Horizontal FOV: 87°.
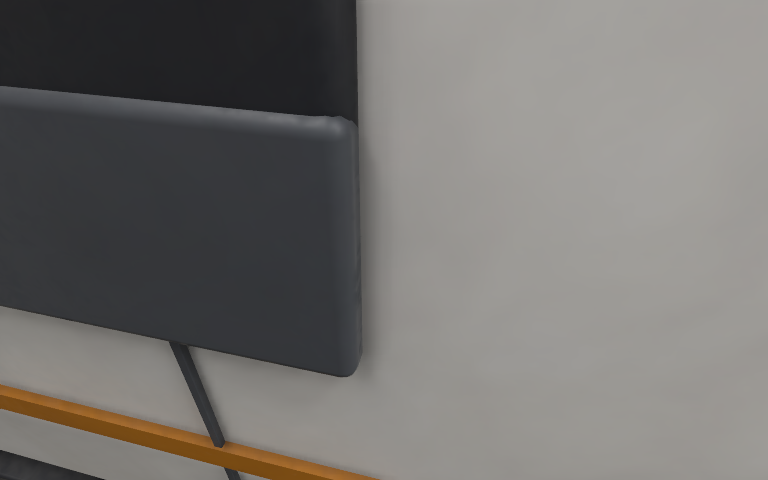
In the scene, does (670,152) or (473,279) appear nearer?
(670,152)

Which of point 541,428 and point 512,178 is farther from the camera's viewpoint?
point 541,428

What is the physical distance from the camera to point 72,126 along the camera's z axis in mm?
382

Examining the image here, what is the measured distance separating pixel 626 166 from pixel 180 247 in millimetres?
442

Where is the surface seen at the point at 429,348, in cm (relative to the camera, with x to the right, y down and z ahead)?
(5.7, 13.6, 50.8)

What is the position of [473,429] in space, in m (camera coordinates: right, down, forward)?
(0.130, 0.275, 0.587)

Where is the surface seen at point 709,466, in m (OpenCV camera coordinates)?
(0.417, 0.290, 0.518)

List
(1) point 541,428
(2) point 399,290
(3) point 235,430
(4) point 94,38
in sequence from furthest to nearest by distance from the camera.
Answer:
(3) point 235,430 > (1) point 541,428 > (2) point 399,290 > (4) point 94,38

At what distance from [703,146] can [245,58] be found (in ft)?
1.18

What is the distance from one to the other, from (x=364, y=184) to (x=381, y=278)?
0.12 meters

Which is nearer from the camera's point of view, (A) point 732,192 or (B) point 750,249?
(A) point 732,192

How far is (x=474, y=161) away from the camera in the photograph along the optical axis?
0.36 metres

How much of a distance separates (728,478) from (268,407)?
66.1 cm

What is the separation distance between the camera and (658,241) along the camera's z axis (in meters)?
0.36

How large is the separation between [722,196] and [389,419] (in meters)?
0.50

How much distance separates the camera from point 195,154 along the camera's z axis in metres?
0.37

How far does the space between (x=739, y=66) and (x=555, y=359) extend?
326 millimetres

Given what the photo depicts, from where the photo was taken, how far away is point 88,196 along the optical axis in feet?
1.42

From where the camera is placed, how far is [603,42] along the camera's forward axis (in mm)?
285

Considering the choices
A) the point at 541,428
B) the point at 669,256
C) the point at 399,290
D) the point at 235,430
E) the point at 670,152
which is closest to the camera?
the point at 670,152

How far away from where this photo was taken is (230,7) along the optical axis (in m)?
0.30

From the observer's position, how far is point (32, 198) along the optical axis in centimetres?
45.3

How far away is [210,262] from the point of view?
1.469 ft
